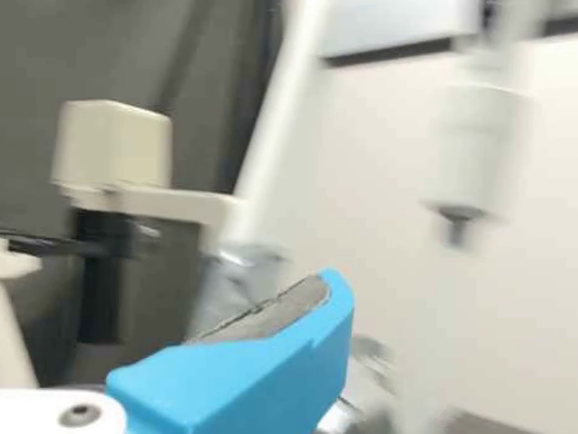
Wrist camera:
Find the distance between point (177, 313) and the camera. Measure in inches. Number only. 43.1
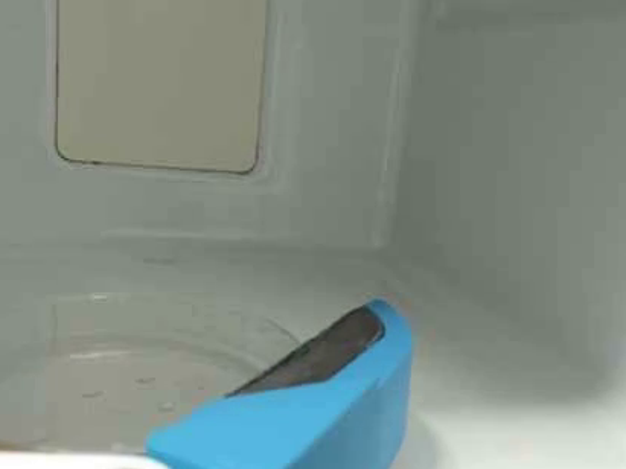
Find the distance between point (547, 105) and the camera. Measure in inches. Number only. 10.1
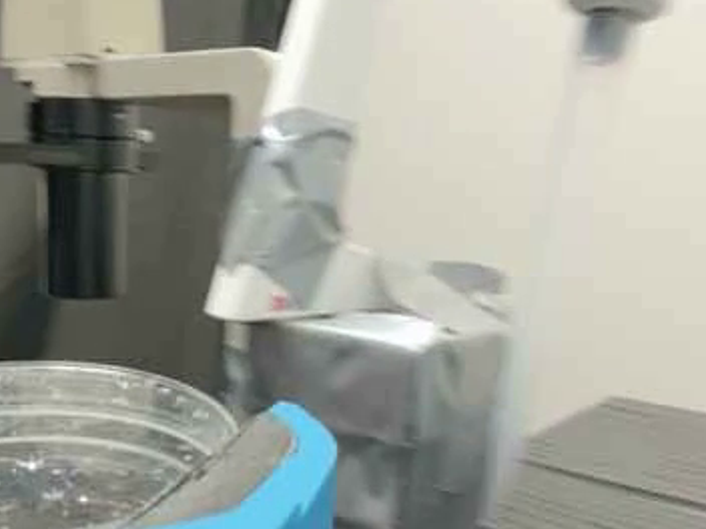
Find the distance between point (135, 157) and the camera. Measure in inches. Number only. 19.5
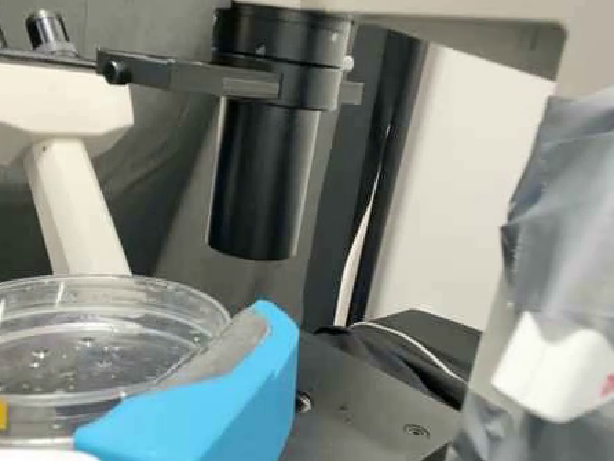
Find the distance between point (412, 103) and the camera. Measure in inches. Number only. 36.2
